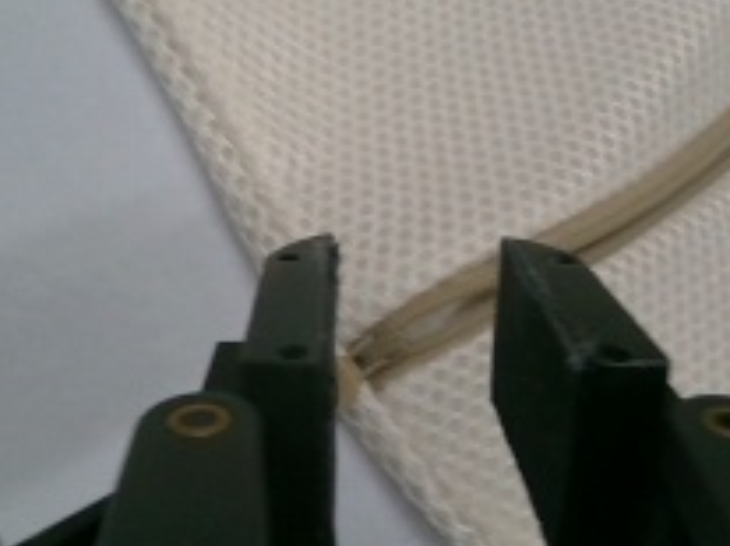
the point at [290, 477] or the point at [379, 375] farther away - The point at [379, 375]
range to the point at [382, 142] - 186 mm
more distant of the point at [89, 406] / the point at [597, 265] - The point at [597, 265]
the point at [484, 346] vs the point at [696, 484] farther - The point at [484, 346]
